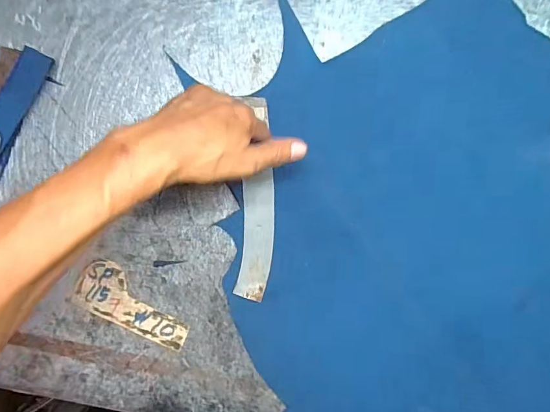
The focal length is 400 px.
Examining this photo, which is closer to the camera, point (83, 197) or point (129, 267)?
point (83, 197)

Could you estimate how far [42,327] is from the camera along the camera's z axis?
0.413m

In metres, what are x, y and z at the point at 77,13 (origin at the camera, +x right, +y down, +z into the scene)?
(-0.210, -0.205, 0.417)

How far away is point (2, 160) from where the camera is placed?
40.4cm

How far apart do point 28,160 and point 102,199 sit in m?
0.230

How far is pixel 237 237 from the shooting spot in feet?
1.392

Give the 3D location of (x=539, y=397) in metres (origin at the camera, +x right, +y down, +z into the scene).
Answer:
(0.270, 0.196, 0.425)

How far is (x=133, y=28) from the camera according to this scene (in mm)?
421

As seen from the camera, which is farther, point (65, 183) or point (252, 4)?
point (252, 4)

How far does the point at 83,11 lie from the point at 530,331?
22.62 inches

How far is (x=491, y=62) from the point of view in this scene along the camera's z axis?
0.444 meters

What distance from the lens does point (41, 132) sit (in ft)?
1.358

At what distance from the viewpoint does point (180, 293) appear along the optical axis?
0.422 m

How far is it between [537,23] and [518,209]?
19.9 cm

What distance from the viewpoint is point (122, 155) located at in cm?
26.2

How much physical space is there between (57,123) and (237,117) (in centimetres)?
22.6

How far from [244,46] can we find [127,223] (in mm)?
226

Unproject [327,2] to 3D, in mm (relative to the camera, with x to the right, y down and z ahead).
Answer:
(54, -216, 428)

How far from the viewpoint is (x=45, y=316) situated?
0.414 meters

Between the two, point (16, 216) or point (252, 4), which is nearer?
point (16, 216)

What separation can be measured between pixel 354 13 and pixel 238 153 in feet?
0.767
